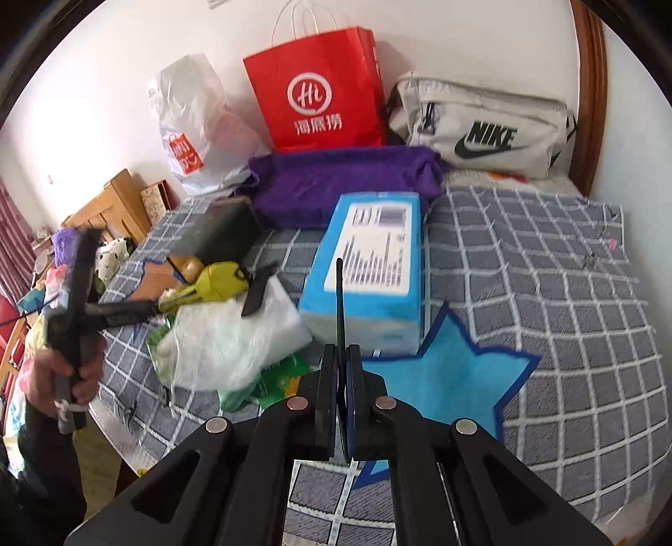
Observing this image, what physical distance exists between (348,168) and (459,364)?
0.388 m

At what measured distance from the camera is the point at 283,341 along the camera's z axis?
19.7 cm

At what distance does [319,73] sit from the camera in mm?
336

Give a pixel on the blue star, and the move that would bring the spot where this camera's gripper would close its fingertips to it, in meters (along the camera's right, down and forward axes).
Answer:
(441, 374), offset (0.078, 0.034, 0.057)

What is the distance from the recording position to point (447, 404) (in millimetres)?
168

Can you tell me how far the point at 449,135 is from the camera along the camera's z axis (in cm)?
35.7

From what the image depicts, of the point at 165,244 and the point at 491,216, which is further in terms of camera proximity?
the point at 165,244

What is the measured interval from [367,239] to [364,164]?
0.286 meters

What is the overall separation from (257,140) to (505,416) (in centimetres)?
60.8

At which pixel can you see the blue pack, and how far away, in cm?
(370, 269), 19.9 cm

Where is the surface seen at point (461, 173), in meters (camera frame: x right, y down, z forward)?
(0.210, -0.196, 0.387)

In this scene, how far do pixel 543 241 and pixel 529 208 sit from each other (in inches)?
3.07

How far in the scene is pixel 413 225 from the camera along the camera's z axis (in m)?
0.225

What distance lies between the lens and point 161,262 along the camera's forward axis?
38.0 cm

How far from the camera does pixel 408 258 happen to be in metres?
0.199

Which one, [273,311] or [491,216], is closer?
[273,311]

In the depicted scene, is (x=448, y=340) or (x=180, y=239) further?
(x=180, y=239)

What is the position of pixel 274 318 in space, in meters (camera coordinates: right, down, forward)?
(-0.053, 0.026, 0.198)

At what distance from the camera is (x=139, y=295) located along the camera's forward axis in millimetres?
337
